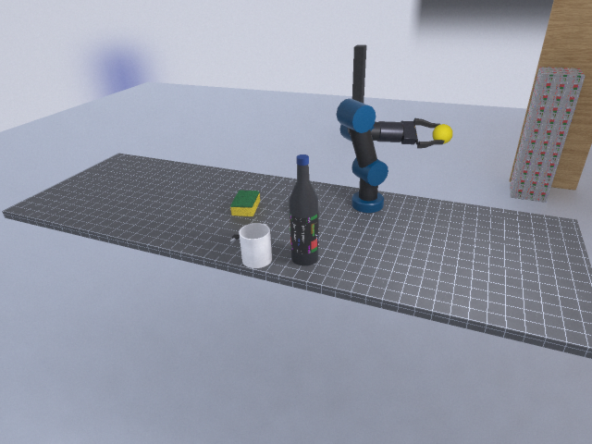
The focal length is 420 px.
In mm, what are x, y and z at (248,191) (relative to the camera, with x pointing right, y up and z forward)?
(-164, 104, 1462)

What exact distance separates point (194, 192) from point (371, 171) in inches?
25.76

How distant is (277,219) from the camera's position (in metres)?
1.370

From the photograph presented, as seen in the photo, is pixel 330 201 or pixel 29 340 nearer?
pixel 330 201

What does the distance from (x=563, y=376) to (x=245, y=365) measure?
4.301ft

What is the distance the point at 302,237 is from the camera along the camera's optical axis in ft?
3.623

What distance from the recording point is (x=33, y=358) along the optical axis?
189.5 centimetres

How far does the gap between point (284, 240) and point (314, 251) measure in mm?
151

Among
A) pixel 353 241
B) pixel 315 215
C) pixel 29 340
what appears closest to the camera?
pixel 315 215

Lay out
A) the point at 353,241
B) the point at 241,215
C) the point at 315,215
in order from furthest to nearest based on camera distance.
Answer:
the point at 241,215 → the point at 353,241 → the point at 315,215

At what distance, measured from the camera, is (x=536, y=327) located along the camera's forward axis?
3.055 ft

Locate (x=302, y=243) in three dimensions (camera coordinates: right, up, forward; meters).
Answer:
(0.016, -0.057, 1.115)

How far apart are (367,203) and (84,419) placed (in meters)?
1.348

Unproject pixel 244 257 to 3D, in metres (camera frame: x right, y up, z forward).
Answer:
(-0.139, -0.096, 1.147)

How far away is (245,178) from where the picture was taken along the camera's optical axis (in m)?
1.647

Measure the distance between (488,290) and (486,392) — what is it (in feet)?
2.800

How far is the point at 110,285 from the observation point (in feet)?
7.632

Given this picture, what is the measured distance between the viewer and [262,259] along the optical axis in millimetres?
1139

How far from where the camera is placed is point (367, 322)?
202.3 centimetres

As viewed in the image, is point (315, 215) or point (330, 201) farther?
point (330, 201)

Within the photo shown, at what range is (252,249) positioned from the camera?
3.668 feet

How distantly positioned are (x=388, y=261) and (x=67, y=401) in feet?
4.672
